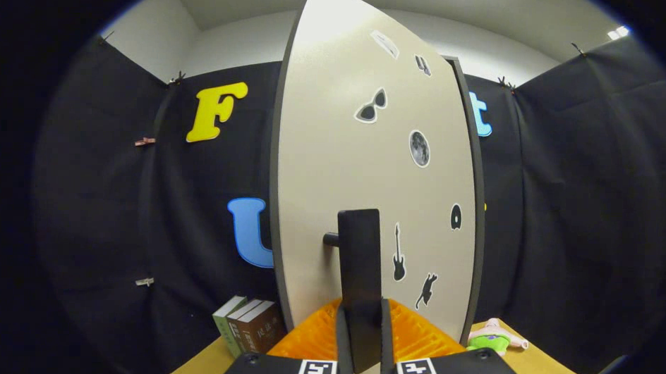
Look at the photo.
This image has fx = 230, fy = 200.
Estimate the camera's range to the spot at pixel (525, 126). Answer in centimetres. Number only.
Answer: 83.8
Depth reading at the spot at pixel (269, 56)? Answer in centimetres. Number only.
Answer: 90.1
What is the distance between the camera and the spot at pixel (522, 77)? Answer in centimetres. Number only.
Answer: 90.6
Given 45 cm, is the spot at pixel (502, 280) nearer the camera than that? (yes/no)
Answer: no
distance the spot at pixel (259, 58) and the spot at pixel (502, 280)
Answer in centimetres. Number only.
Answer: 172.5
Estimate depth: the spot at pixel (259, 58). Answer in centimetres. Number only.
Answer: 90.3
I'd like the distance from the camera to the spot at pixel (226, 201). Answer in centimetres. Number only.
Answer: 80.3
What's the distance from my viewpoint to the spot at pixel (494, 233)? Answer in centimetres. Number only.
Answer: 85.7
